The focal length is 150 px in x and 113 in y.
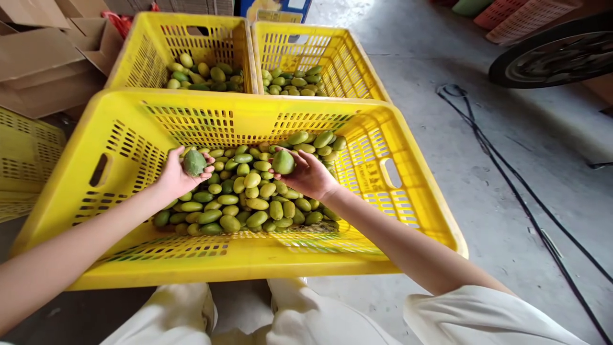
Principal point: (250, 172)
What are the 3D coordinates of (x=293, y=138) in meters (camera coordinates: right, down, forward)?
(0.123, -0.131, 0.426)

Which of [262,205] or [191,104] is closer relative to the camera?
[191,104]

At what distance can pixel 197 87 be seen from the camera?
1.766ft

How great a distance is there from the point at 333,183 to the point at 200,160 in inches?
9.50

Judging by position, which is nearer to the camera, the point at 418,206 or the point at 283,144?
the point at 418,206

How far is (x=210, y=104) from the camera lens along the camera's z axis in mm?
323

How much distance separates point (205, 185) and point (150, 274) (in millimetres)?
357

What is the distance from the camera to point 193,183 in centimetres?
29.4

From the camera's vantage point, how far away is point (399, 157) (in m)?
0.305

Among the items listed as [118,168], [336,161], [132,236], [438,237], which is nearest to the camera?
[438,237]

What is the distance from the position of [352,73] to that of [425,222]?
0.599 m

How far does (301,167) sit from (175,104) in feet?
1.056

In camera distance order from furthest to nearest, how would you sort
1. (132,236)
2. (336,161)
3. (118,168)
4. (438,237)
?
(336,161), (132,236), (118,168), (438,237)

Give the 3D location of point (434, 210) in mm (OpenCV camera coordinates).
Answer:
(311, 84, 252)

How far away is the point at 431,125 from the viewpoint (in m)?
0.728

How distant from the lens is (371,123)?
0.367 m

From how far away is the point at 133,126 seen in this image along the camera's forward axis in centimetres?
36.0

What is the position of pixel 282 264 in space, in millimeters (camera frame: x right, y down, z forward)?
(44, 164, 201)

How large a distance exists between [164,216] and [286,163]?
1.414ft

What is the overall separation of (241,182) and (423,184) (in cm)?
37.2

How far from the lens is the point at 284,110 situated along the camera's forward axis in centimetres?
33.9

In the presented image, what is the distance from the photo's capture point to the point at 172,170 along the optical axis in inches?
9.98

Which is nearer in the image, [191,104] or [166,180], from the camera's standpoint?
[166,180]
